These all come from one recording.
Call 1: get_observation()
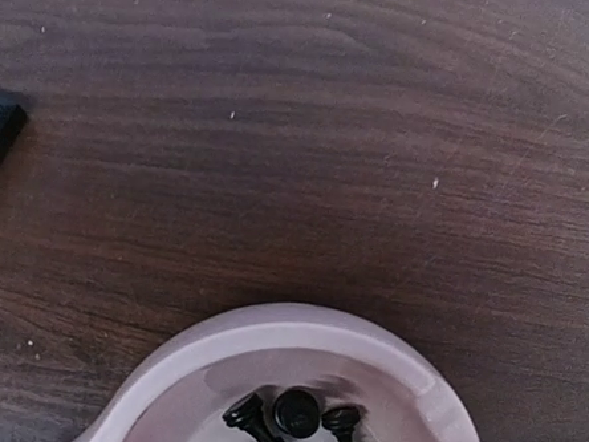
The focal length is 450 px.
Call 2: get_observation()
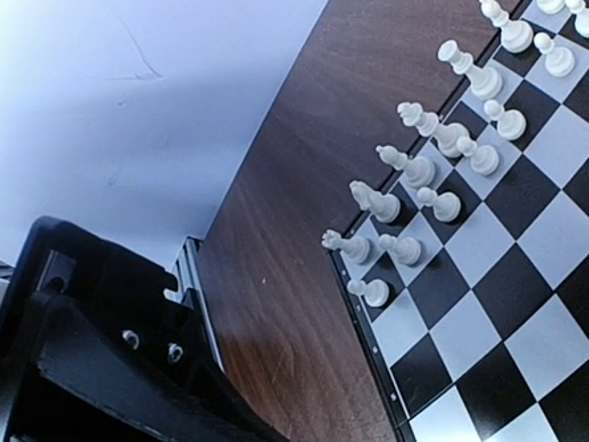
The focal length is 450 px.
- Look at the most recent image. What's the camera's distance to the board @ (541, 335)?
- approximately 16.1 cm
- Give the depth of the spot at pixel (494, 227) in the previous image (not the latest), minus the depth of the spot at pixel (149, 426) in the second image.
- 11.4 cm
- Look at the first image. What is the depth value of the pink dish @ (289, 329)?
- approximately 13.9 cm
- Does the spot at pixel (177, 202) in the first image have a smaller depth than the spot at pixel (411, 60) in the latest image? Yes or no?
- yes
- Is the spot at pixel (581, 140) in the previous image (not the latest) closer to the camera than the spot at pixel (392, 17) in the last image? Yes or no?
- yes
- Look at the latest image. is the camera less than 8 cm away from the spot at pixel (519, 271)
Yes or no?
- no
